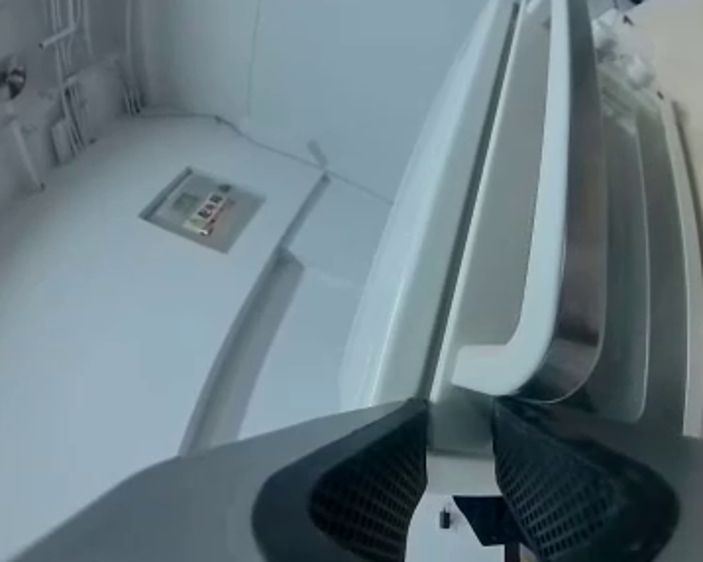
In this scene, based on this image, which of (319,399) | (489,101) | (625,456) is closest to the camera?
(625,456)

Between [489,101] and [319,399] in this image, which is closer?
[489,101]

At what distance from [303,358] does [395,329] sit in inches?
56.15

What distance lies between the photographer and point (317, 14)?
1.300 metres

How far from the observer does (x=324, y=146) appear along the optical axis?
1.931m

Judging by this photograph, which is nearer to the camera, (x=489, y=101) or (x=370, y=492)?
(x=370, y=492)

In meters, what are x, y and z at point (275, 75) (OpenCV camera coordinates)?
(-0.537, -1.218, 1.653)

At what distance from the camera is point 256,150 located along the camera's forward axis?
2.019m

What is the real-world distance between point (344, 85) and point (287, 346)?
1.450 meters

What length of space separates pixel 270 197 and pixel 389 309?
1868mm

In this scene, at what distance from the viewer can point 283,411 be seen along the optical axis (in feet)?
4.381

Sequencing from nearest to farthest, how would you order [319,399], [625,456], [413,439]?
[625,456] < [413,439] < [319,399]

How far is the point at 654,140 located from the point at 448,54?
1.475 meters

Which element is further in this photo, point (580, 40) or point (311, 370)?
point (311, 370)

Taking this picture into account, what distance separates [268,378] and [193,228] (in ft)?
2.865

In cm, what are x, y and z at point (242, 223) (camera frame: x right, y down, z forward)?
(-61.9, -31.2, 171.2)

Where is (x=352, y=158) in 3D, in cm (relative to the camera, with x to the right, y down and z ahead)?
(-2.3, -81.4, 193.2)

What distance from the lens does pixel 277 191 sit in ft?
6.168

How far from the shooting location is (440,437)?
0.118 m

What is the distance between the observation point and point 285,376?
4.656 feet

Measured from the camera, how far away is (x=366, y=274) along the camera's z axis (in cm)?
174.6

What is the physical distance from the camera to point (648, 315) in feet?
0.462

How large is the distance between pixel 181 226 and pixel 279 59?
1.089m
